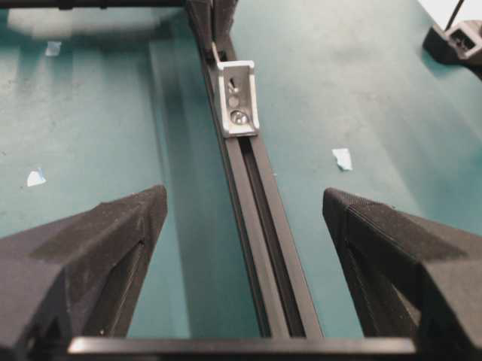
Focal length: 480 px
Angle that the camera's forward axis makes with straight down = 42 degrees
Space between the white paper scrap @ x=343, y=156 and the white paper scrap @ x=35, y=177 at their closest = 6.6 in
